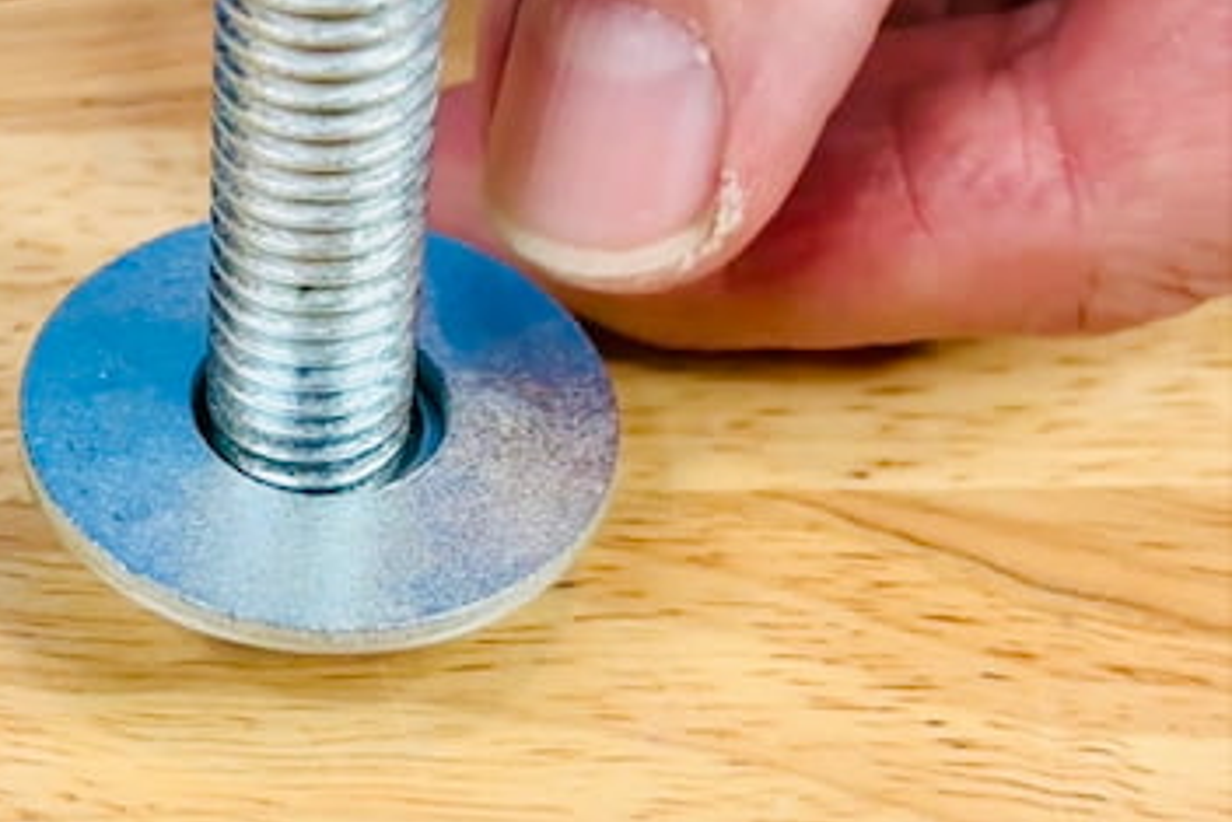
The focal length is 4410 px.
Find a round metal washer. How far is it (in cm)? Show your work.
Position in the image: (323, 543)
Edge pixels: (29, 445), (610, 480)
Span in the image = sqrt((610 - 29)^2 + (480 - 445)^2) = 582 px
Actual span: about 3.4 cm
Depth = focal length * actual span / span in the image = 4410 * 3.4 / 582 = 25.8 cm
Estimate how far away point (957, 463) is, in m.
0.276
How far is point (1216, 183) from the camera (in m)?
0.279
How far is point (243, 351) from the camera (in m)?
0.254
